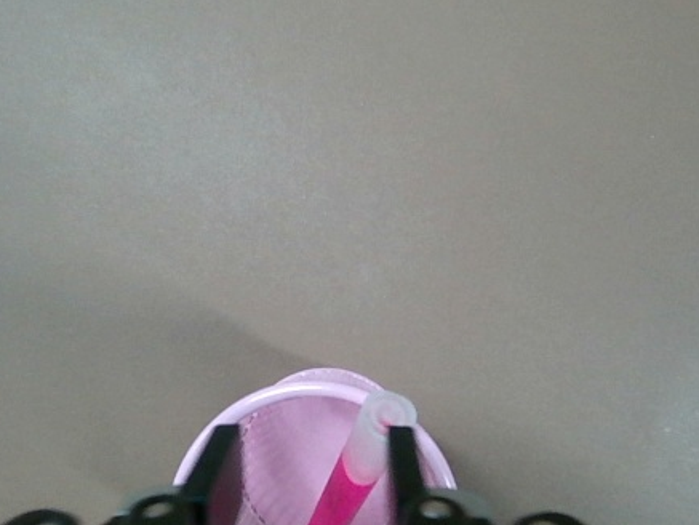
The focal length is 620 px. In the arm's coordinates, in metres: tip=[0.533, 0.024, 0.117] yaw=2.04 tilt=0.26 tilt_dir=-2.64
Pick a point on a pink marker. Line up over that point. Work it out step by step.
Pink marker: pixel (351, 495)
Where the gripper would land: (331, 438)
Offset right in the picture ≈ 0.010 m
Offset up in the picture ≈ -0.007 m
Picture right, in the arm's axes = (cos(yaw), sin(yaw)) = (cos(2.04), sin(2.04)) = (-0.452, 0.892)
Picture up, in the arm's axes = (-sin(yaw), cos(yaw)) = (-0.892, -0.452)
Move = offset right × picture right + offset up × picture up = 0.010 × (-0.452, 0.892) + (-0.007) × (-0.892, -0.452) = (0.002, 0.012) m
Goal = tip + move = (0.533, 0.024) + (0.002, 0.012) = (0.535, 0.036) m
Length of the move = √(0.002² + 0.012²) = 0.012 m
Already lined up (within 0.02 m)? 0.012 < 0.02, so yes
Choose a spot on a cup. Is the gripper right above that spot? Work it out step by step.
Cup: pixel (275, 511)
Where the gripper would land: (331, 438)
Offset right in the picture ≈ -0.025 m
Offset up in the picture ≈ -0.031 m
Picture right, in the arm's axes = (cos(yaw), sin(yaw)) = (cos(2.04), sin(2.04)) = (-0.452, 0.892)
Picture up, in the arm's axes = (-sin(yaw), cos(yaw)) = (-0.892, -0.452)
Move = offset right × picture right + offset up × picture up = -0.025 × (-0.452, 0.892) + (-0.031) × (-0.892, -0.452) = (0.039, -0.008) m
Goal = tip + move = (0.533, 0.024) + (0.039, -0.008) = (0.572, 0.016) m
Length of the move = √(0.039² + (-0.008)²) = 0.040 m
Lined up (within 0.02 m)? 0.040 ≥ 0.02, so no
